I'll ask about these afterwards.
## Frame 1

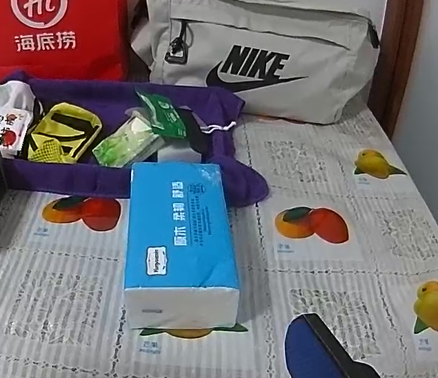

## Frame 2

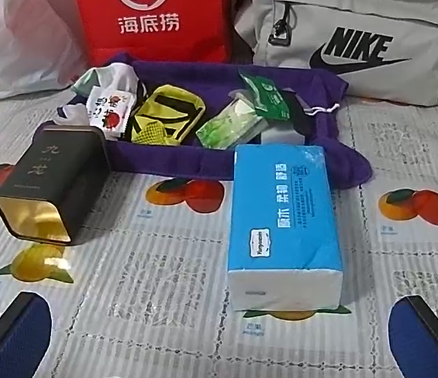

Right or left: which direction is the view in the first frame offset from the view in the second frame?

right

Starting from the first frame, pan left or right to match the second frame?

left

